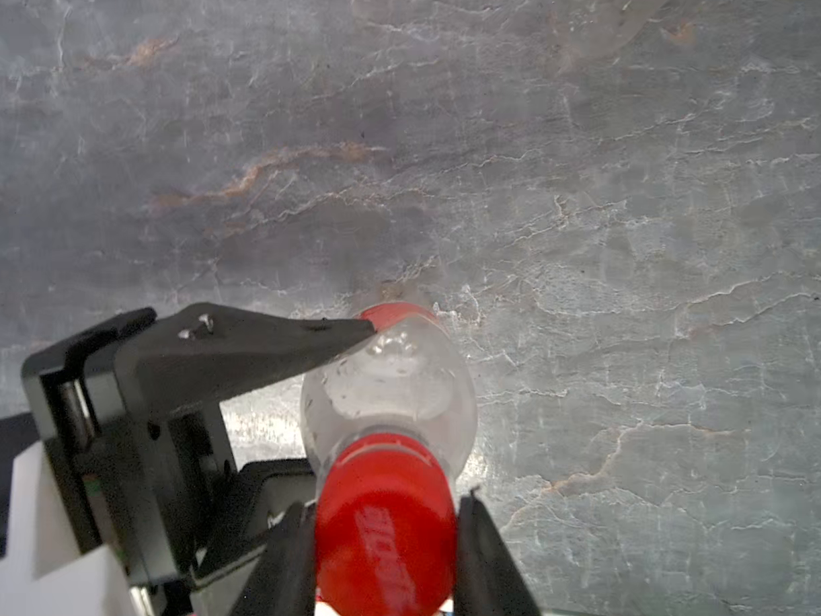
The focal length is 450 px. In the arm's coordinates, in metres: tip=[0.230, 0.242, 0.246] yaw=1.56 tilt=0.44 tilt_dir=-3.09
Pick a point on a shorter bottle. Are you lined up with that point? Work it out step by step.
Shorter bottle: at (381, 469)
Spot straight below the gripper: (381, 533)
Offset right in the picture ≈ 0.000 m
Offset up in the picture ≈ 0.015 m
Picture right, in the arm's axes = (cos(yaw), sin(yaw)) = (cos(1.56), sin(1.56)) = (0.011, 1.000)
Picture up, in the arm's axes = (-sin(yaw), cos(yaw)) = (-1.000, 0.011)
Move = offset right * picture right + offset up * picture up = 0.000 * (0.011, 1.000) + 0.015 * (-1.000, 0.011) = (-0.015, 0.000) m
Goal = tip + move = (0.230, 0.242) + (-0.015, 0.000) = (0.215, 0.242) m
Distance to move = sqrt((-0.015)^2 + 0.000^2) = 0.015 m
Lined up (within 0.02 m)? 0.015 < 0.02, so yes
